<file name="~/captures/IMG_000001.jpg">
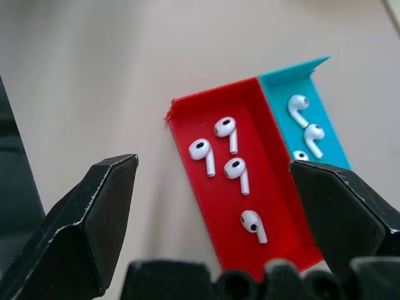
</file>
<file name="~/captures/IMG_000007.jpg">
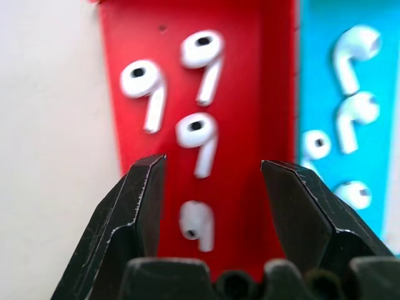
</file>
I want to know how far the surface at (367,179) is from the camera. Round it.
Estimated at 0.14 m.

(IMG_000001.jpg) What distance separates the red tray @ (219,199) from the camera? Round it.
It's roughly 0.20 m from the lens.

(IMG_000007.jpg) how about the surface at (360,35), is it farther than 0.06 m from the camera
Yes.

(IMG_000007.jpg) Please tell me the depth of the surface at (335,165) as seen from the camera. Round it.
The depth is 0.13 m.

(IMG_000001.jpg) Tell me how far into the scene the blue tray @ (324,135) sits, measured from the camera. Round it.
0.22 m.

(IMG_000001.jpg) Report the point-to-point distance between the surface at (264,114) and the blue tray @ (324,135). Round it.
0.07 m or so.

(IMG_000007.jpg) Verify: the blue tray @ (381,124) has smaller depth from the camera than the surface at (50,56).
No.

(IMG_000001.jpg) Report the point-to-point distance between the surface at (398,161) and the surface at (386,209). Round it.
approx 0.23 m

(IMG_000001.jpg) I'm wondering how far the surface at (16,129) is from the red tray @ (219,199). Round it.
I'd say 0.16 m.

